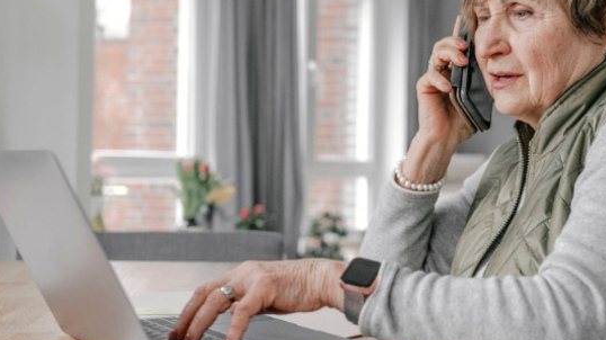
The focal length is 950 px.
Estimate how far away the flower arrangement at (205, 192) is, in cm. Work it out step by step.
Endpoints: (195, 158), (195, 225)
Physical size ≈ 30.8 cm
Size in the image = 225 − 158 = 67 px
Distance from the camera = focal length × physical size / size in the image = 950 × 30.8 / 67 = 436.7 cm
